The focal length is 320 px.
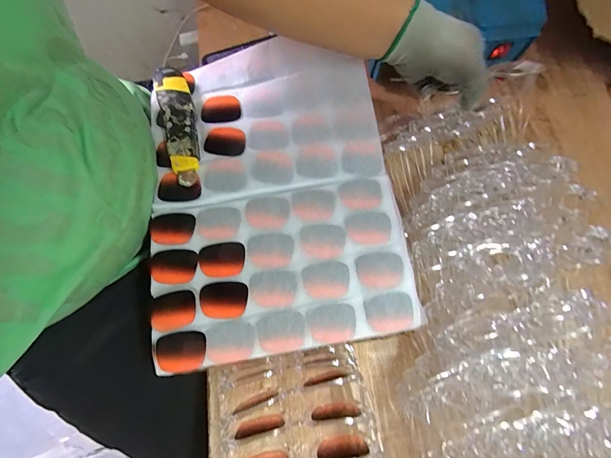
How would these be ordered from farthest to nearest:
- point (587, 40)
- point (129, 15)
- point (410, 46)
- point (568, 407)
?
point (129, 15), point (587, 40), point (410, 46), point (568, 407)

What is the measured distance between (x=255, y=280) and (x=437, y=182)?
26.3 cm

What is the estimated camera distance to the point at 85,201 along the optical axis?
275 millimetres

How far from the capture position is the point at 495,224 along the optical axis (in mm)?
362

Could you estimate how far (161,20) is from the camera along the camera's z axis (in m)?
0.73

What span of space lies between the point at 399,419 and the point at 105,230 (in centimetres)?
37.3

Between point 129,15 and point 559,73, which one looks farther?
point 129,15

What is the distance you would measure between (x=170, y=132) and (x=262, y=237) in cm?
16.5

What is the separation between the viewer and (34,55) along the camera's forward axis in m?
0.23

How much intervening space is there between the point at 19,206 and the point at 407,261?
1.128 ft

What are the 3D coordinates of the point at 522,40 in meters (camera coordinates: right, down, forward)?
(0.308, -0.268, 0.451)

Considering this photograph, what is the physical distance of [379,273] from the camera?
0.33 metres

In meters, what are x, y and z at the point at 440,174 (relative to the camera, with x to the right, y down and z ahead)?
(0.176, -0.071, 0.414)

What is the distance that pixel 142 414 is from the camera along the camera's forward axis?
0.38 m

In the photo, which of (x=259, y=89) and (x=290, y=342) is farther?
(x=259, y=89)

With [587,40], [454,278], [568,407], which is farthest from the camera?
[587,40]

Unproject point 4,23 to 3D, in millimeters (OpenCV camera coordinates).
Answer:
(-189, -129, 200)

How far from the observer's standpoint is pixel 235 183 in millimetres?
368

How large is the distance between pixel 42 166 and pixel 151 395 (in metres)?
0.28

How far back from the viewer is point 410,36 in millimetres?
322

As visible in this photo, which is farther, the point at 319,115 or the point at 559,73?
the point at 559,73

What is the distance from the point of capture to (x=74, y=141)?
0.27m

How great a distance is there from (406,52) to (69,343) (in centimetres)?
49.4
